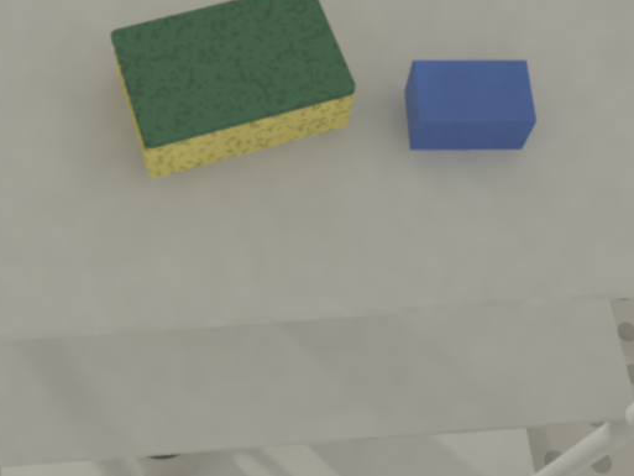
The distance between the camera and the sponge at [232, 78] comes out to 43 cm.
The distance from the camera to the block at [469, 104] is 44 cm.
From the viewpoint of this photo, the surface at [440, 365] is 67 cm away.
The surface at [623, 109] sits 47 cm from the camera.
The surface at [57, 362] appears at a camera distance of 65 cm.
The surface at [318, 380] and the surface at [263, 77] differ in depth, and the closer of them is the surface at [263, 77].
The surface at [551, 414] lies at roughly 66 cm from the camera.
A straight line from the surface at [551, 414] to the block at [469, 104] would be 30 cm long.
